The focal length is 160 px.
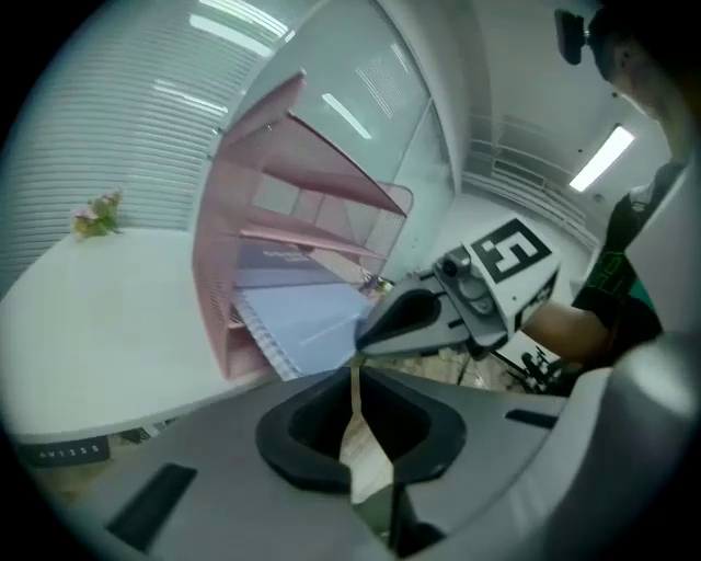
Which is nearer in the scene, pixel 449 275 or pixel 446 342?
pixel 446 342

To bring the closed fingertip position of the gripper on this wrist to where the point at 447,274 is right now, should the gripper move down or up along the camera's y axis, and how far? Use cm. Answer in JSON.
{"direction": "up", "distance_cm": 6.1}

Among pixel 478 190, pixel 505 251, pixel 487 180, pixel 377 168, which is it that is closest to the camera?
pixel 505 251

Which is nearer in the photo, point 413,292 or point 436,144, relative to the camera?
point 413,292

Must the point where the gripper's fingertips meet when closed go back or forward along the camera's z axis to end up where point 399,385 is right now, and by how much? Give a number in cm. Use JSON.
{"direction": "back", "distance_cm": 3.1}

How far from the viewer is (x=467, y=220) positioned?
2.48 meters

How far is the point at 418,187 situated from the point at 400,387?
178.7 centimetres

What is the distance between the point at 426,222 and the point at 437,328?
88.74 inches

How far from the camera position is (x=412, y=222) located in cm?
170.7

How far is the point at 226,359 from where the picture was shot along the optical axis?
0.13 meters

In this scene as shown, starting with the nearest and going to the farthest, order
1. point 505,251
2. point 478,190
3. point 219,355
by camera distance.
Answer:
point 505,251 < point 219,355 < point 478,190

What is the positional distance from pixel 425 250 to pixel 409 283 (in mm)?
2665

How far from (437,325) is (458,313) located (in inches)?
0.90

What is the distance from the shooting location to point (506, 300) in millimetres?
99

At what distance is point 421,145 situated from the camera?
111.4 centimetres

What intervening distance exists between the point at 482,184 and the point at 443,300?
3.34 m

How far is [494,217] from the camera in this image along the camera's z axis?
2246 mm

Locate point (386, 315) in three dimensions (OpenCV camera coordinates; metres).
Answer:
(0.034, 0.035, 0.168)

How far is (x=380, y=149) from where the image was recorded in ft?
2.83

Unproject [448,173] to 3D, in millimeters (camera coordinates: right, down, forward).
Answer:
(1294, -1475, 1829)

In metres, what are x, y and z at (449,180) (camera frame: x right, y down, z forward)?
(1.381, -1.461, 1.955)

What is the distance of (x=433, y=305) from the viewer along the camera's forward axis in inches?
6.22

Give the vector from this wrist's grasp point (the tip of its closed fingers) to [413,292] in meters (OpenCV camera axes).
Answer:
(0.056, -0.043, 0.061)

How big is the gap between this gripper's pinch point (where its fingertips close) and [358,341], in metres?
0.05

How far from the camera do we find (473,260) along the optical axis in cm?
12.6
